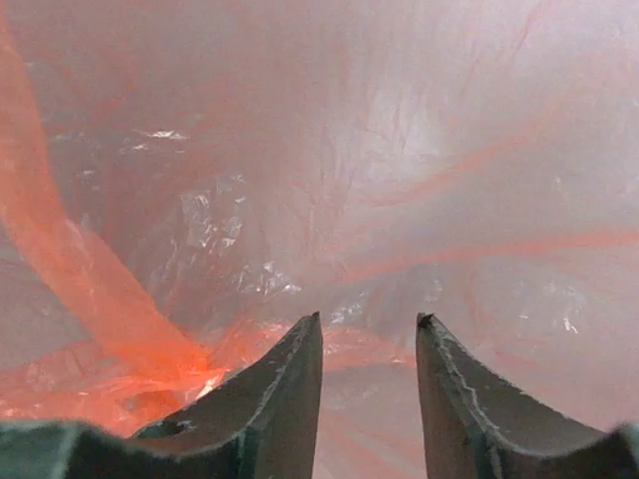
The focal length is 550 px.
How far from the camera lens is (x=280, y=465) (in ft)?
0.239

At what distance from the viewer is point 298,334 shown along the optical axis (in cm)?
12.8

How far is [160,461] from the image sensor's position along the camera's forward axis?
42 mm

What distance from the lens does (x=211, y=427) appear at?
7.5 cm

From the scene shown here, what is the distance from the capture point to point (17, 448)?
35mm

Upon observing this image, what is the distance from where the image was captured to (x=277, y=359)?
0.355 feet
